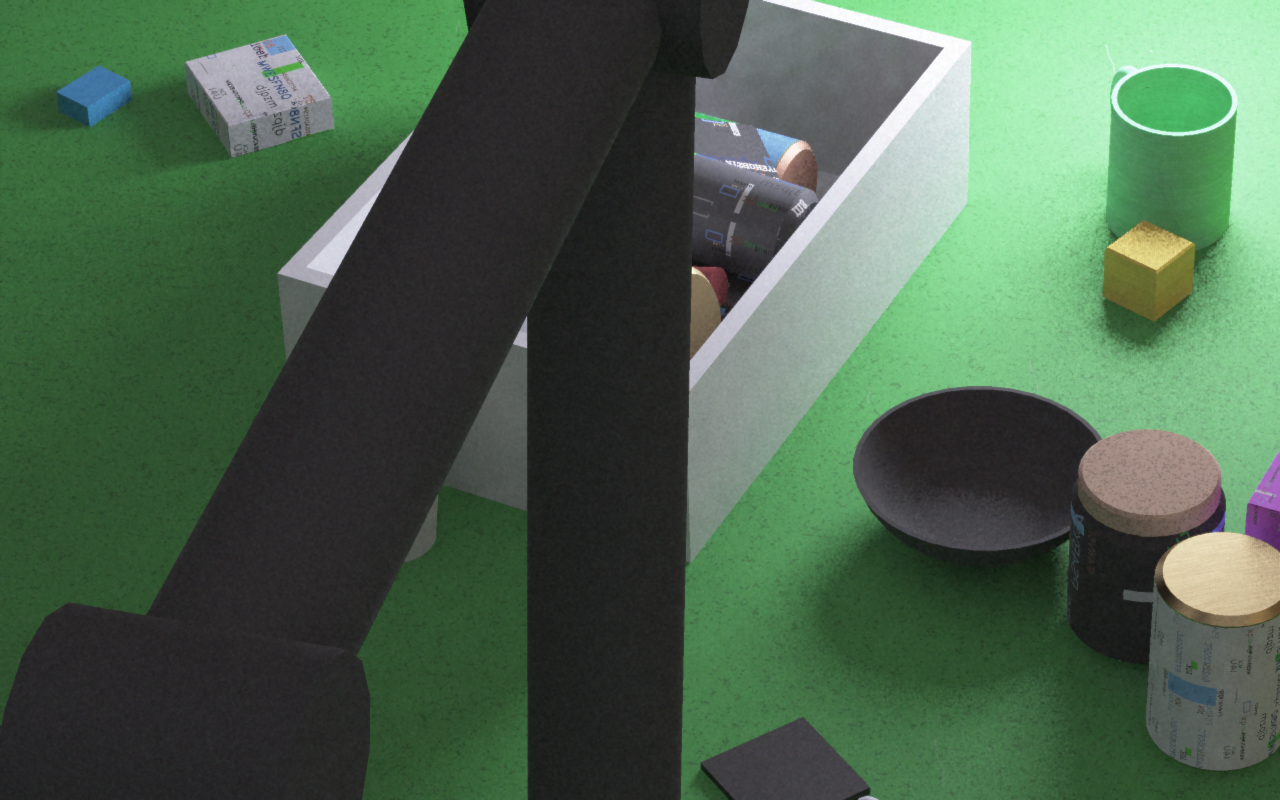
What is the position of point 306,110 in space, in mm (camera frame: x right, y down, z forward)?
(-212, -184, 2736)

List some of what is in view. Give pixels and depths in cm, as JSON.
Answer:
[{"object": "block", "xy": [1148, 270], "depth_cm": 255.1}, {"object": "bowl", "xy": [974, 473], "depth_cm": 245.9}]

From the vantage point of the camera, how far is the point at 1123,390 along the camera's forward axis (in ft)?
8.274

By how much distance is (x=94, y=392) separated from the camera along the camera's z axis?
254.9cm

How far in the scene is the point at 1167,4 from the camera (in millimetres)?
2840

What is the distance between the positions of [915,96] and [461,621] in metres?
0.438

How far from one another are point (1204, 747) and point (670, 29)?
2.362 ft

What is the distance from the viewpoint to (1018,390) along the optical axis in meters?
2.457

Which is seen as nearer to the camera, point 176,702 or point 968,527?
point 176,702

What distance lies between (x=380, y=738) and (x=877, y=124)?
57.2cm

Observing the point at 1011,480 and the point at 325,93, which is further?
the point at 325,93

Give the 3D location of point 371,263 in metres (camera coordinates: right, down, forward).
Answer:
(-0.096, -0.049, 1.539)

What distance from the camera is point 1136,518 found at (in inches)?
89.35

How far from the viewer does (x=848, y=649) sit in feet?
7.715

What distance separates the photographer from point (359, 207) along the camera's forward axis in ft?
8.145

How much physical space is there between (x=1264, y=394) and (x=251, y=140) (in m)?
0.669

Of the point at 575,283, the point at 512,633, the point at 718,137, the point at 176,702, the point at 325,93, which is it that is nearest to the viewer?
the point at 176,702

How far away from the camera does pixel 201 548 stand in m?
1.442
